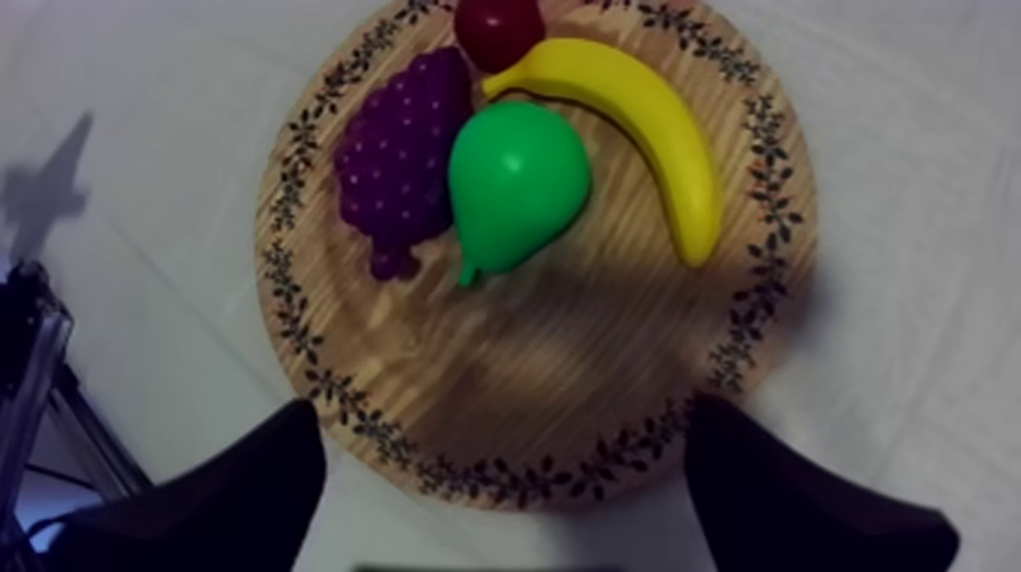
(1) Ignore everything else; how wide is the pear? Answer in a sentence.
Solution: The pear has a width of 6.3 cm.
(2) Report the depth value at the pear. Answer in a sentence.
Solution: The camera is separated from the pear by 25.0 cm.
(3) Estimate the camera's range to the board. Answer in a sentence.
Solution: The board appears at a camera distance of 27.2 cm.
